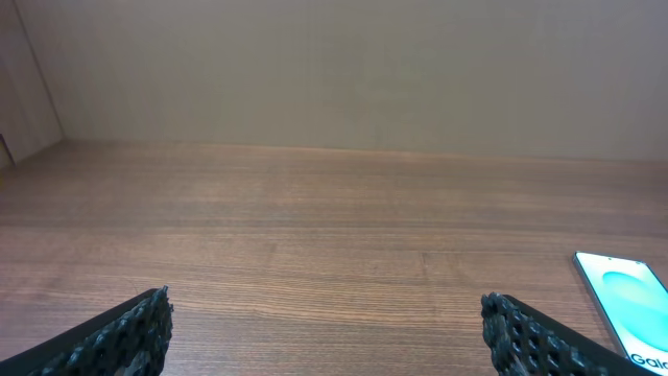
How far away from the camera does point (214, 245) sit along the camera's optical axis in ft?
1.26

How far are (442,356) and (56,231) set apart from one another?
0.45m

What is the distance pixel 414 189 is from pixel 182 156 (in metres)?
0.40

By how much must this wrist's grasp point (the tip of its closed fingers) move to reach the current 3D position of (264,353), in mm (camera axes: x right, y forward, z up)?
(-55, 175, -98)

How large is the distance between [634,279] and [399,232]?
0.787ft

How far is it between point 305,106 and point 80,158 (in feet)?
1.30

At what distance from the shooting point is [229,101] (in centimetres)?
60.3

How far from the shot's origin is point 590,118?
58.0 cm

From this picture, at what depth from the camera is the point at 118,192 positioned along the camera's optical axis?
0.48 m

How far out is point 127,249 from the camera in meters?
0.38

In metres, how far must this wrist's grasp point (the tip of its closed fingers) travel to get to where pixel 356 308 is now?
0.23

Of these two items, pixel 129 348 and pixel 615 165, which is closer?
pixel 129 348

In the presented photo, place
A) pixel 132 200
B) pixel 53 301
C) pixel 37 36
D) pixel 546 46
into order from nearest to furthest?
pixel 53 301
pixel 132 200
pixel 546 46
pixel 37 36

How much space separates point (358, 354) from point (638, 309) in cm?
26.3

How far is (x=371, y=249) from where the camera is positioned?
1.266ft

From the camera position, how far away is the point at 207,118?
2.037ft

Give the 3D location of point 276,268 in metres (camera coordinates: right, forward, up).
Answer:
(-0.061, 0.355, -0.083)

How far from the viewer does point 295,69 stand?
1.862 ft

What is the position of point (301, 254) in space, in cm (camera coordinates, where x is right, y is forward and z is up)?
(-3.7, 37.6, -7.2)

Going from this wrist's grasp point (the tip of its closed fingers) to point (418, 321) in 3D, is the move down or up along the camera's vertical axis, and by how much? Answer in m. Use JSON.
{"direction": "down", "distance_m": 0.084}

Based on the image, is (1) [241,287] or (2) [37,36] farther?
(2) [37,36]

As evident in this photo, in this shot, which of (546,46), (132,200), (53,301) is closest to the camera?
(53,301)

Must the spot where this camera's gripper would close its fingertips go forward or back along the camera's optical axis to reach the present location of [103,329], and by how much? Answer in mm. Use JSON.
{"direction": "back", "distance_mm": 25}

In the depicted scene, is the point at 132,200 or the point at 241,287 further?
the point at 132,200

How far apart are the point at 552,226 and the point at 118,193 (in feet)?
1.94

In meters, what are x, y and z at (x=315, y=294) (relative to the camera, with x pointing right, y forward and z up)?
(-0.018, 0.326, -0.101)

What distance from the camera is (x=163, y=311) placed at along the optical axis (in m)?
0.09
